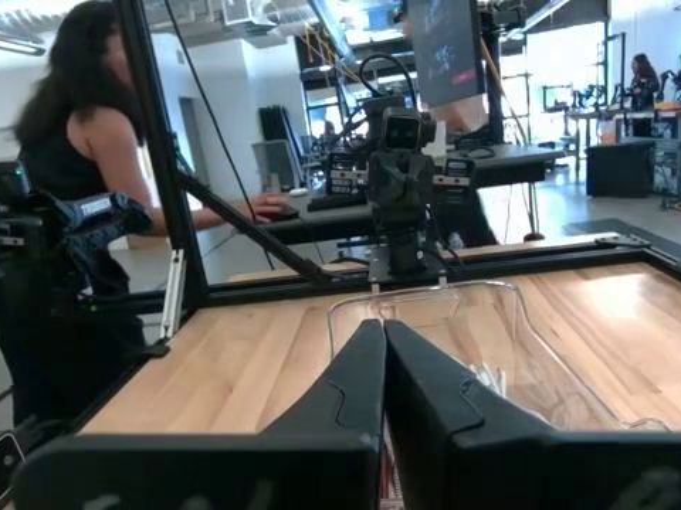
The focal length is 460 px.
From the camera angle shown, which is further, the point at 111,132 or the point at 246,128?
the point at 246,128

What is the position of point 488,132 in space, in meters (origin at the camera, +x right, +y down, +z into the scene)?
(0.440, -0.364, 1.364)

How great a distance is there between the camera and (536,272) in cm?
72.2

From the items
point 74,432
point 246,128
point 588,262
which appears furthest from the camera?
point 246,128

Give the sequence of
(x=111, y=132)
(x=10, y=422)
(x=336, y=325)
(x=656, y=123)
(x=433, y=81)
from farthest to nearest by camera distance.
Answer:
(x=656, y=123), (x=10, y=422), (x=433, y=81), (x=111, y=132), (x=336, y=325)

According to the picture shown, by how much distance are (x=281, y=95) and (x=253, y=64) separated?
1.406 feet

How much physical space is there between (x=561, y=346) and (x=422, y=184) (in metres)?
0.242

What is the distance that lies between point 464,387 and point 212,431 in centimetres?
42.2

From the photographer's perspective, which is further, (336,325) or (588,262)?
(588,262)

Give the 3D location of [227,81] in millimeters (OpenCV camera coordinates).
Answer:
(-1198, -1848, 4901)

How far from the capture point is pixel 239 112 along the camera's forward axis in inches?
195.76

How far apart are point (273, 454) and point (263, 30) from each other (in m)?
5.402

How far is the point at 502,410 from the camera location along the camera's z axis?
0.064 meters

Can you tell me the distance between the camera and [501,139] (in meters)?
1.367

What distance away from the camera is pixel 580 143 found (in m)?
4.744

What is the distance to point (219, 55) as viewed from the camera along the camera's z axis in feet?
15.890

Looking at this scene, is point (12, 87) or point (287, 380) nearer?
point (287, 380)

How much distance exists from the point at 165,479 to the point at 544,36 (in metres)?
5.411

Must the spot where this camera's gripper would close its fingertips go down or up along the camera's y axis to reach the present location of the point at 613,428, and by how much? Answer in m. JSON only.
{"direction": "down", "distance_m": 0.121}

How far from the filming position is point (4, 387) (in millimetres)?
2485

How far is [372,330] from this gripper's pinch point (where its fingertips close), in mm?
13

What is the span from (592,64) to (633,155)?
1015 millimetres

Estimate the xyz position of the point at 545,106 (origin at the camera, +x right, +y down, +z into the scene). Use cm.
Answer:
(209.7, -151.5, 468.3)

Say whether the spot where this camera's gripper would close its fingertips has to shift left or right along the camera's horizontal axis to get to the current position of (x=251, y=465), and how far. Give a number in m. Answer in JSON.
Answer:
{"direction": "left", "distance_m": 0.018}

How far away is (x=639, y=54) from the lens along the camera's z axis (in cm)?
432.7

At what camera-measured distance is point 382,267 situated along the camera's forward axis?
2.537ft

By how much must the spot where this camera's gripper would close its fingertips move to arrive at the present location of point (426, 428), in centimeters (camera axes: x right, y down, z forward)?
(0.2, 0.8, -3.8)
